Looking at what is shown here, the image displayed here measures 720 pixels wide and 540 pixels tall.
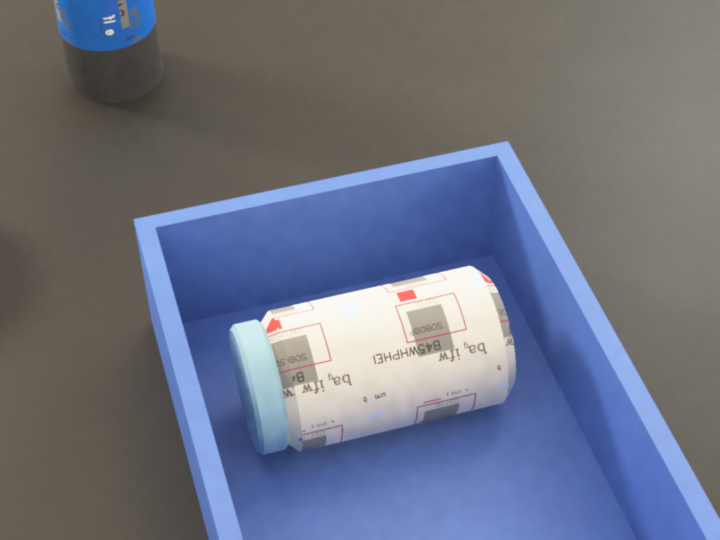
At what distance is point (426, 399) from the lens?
722 millimetres

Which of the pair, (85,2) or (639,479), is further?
(85,2)

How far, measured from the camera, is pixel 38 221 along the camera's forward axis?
88.1cm

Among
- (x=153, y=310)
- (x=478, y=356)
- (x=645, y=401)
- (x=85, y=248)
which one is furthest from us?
(x=85, y=248)

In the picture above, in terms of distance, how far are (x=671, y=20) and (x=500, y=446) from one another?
382 mm

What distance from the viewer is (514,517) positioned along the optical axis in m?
0.719

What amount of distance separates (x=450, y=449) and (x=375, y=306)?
0.084 meters

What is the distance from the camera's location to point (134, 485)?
0.743 m

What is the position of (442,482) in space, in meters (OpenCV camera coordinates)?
(0.040, 0.103, 0.735)

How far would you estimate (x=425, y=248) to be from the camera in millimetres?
828

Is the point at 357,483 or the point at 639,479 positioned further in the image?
the point at 357,483

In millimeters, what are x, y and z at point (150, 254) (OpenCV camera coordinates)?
(-103, -8, 750)

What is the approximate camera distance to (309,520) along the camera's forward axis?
721 millimetres

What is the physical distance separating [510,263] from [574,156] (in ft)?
0.405

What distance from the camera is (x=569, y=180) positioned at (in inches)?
35.17

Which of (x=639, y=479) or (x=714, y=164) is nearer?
(x=639, y=479)

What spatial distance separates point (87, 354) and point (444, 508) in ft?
0.697

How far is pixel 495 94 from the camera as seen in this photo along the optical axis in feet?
3.126

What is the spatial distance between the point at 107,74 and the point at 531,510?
40.0cm

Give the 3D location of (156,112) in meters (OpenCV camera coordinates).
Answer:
(-0.127, -0.098, 0.949)

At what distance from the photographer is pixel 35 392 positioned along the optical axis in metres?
0.787

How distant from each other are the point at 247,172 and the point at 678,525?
1.202 feet

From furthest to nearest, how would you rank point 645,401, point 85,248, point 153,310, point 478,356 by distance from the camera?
1. point 85,248
2. point 153,310
3. point 478,356
4. point 645,401
